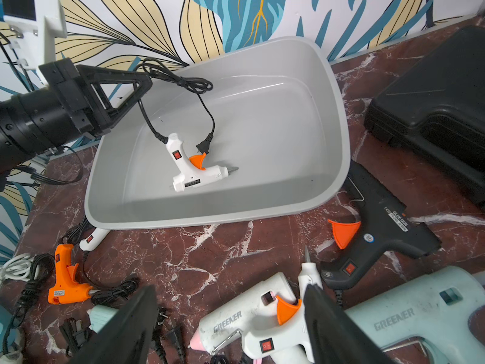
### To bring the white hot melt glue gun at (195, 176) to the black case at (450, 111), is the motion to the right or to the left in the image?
right

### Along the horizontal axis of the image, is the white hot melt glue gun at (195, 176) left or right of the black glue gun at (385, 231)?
left

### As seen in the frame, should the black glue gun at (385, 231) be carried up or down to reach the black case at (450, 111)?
up

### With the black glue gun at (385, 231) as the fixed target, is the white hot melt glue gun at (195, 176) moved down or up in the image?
down

